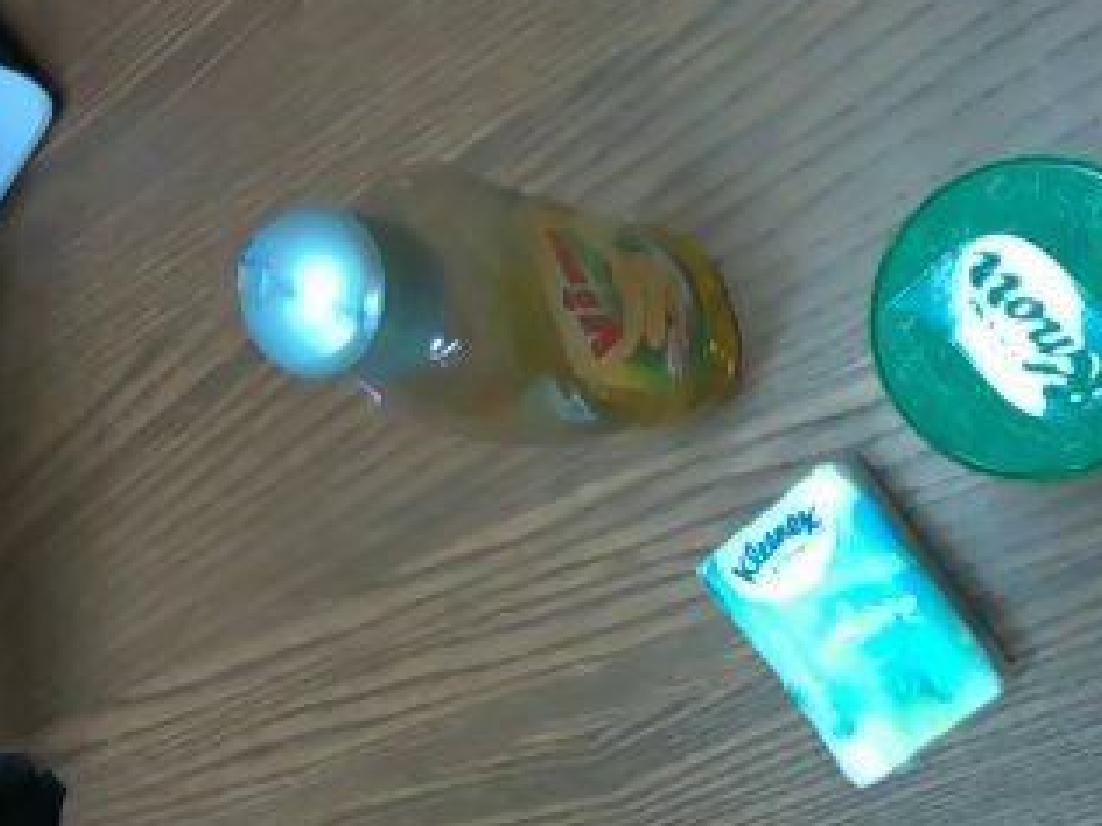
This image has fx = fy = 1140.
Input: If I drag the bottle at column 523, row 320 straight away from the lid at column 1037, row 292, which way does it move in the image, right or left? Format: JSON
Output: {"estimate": "left"}
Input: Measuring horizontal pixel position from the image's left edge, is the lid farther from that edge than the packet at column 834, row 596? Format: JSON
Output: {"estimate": "yes"}
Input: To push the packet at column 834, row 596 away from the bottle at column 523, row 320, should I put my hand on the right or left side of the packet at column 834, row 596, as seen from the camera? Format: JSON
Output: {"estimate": "left"}
